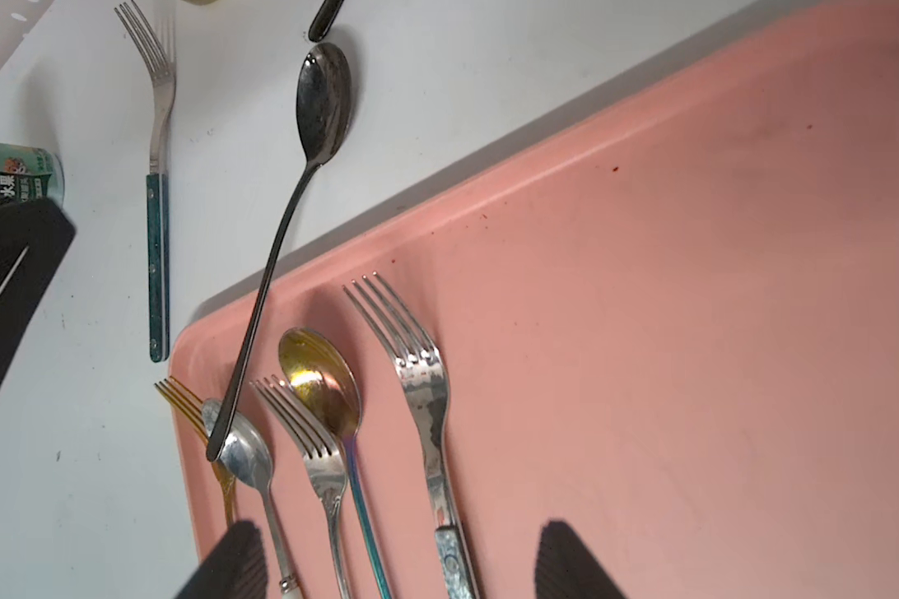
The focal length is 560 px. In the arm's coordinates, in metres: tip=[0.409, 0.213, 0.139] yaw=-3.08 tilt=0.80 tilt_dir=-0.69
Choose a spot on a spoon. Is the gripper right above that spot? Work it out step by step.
Spoon: pixel (326, 70)
Going straight down, the gripper lands at: (613, 405)
Offset right in the picture ≈ -0.128 m
Offset up in the picture ≈ 0.132 m
Picture right, in the arm's axes = (cos(yaw), sin(yaw)) = (cos(-3.08), sin(-3.08)) = (-0.998, -0.062)
Picture up, in the arm's axes = (-sin(yaw), cos(yaw)) = (0.062, -0.998)
Move = offset right × picture right + offset up × picture up = -0.128 × (-0.998, -0.062) + 0.132 × (0.062, -0.998) = (0.136, -0.124) m
Goal = tip + move = (0.409, 0.213) + (0.136, -0.124) = (0.545, 0.089) m
Distance to move = √(0.136² + (-0.124)²) = 0.184 m
Lined up (within 0.02 m)? 0.184 ≥ 0.02, so no
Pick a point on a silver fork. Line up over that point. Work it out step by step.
Silver fork: pixel (408, 345)
Going straight down, the gripper lands at: (613, 405)
Offset right in the picture ≈ -0.088 m
Offset up in the picture ≈ 0.011 m
Picture right, in the arm's axes = (cos(yaw), sin(yaw)) = (cos(-3.08), sin(-3.08)) = (-0.998, -0.062)
Picture up, in the arm's axes = (-sin(yaw), cos(yaw)) = (0.062, -0.998)
Move = offset right × picture right + offset up × picture up = -0.088 × (-0.998, -0.062) + 0.011 × (0.062, -0.998) = (0.089, -0.006) m
Goal = tip + move = (0.409, 0.213) + (0.089, -0.006) = (0.498, 0.207) m
Distance to move = √(0.089² + (-0.006)²) = 0.089 m
Already lined up (within 0.02 m)? 0.089 ≥ 0.02, so no
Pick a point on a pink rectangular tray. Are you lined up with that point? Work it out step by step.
Pink rectangular tray: pixel (787, 313)
Going straight down, the gripper lands at: (613, 405)
Offset right in the picture ≈ 0.051 m
Offset up in the picture ≈ 0.033 m
Picture right, in the arm's axes = (cos(yaw), sin(yaw)) = (cos(-3.08), sin(-3.08)) = (-0.998, -0.062)
Picture up, in the arm's axes = (-sin(yaw), cos(yaw)) = (0.062, -0.998)
Move = offset right × picture right + offset up × picture up = 0.051 × (-0.998, -0.062) + 0.033 × (0.062, -0.998) = (-0.049, -0.036) m
Goal = tip + move = (0.409, 0.213) + (-0.049, -0.036) = (0.360, 0.177) m
Distance to move = √((-0.049)² + (-0.036)²) = 0.061 m
Lined up (within 0.02 m)? 0.061 ≥ 0.02, so no
